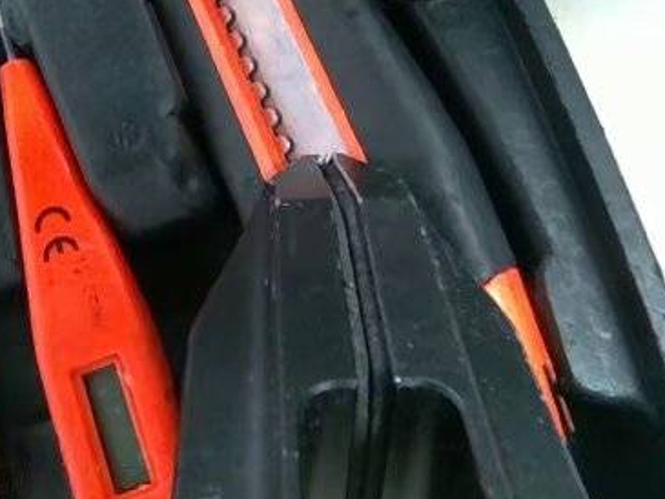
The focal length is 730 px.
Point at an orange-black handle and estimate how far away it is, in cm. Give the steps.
Position in the image: (104, 368)
Edge pixels: (32, 319), (137, 291)
Size in the image = sqrt((137 - 32)^2 + (319 - 291)^2) = 109 px
Real size: about 1.5 cm
Depth = focal length * real size / size in the image = 730 * 1.5 / 109 = 10.0 cm
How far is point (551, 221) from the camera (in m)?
0.098
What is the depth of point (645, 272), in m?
0.091
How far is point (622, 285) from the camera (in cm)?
9.3
